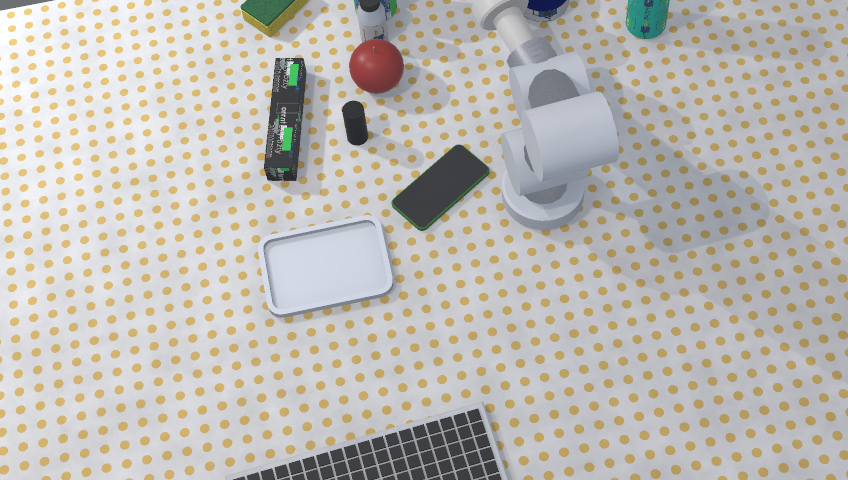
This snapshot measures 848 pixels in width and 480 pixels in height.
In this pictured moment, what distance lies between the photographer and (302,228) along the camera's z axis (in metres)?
2.080

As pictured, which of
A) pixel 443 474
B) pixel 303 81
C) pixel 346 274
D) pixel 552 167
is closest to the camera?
pixel 552 167

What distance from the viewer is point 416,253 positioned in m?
2.063

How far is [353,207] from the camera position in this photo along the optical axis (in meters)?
2.105

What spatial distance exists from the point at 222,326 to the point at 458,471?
40.0 cm

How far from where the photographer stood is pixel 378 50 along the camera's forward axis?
214.2 cm

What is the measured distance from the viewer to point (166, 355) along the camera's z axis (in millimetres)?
2009

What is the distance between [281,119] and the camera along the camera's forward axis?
213.8 cm

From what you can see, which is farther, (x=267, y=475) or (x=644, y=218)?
(x=644, y=218)

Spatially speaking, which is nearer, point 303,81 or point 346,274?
point 346,274

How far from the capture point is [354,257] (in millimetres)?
2062

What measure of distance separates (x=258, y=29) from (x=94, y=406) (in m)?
0.657

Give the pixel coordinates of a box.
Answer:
(285, 119)

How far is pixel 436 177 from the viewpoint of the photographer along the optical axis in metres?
2.112

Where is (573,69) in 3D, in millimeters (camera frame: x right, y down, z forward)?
(216, -246, 2077)

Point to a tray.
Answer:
(325,266)

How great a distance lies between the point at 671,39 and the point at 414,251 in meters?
0.533

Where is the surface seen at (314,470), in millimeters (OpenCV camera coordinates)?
(-144, 304, 1900)

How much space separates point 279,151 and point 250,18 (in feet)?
0.870
